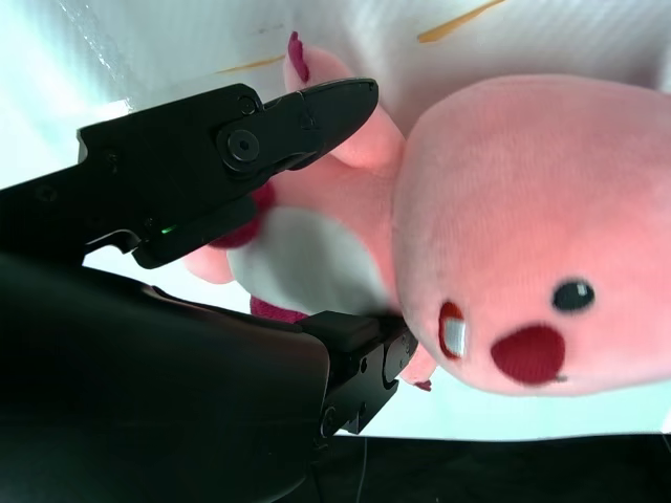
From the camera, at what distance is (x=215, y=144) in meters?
0.083

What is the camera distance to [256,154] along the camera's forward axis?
0.286 ft

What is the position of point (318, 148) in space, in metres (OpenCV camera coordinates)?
(-0.005, -0.025, 0.099)

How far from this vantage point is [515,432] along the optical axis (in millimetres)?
346

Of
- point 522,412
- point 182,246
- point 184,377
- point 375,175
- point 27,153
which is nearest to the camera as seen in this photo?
point 184,377

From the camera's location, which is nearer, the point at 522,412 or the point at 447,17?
the point at 447,17

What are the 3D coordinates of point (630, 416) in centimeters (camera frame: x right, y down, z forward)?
(21.9, 12.1, 30.6)

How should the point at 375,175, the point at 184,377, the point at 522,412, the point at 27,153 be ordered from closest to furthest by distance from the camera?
the point at 184,377, the point at 375,175, the point at 27,153, the point at 522,412

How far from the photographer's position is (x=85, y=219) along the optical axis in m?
0.070

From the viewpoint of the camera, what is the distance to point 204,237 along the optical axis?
0.087 meters

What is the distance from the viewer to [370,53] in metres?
0.152

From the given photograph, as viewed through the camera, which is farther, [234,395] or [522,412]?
[522,412]

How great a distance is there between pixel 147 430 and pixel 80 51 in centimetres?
17.1

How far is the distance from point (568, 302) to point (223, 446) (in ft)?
0.289

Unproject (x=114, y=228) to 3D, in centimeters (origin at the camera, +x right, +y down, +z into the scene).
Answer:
(-4.0, -0.5, 7.3)

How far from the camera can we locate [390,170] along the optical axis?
138mm

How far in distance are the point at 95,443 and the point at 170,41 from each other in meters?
0.154

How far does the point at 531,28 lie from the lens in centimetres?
13.9

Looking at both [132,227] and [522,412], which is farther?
[522,412]

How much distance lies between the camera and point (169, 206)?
78 millimetres

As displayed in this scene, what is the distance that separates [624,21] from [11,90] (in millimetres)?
247

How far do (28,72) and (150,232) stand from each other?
6.28 inches

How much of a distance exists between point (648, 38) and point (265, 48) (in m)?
0.133
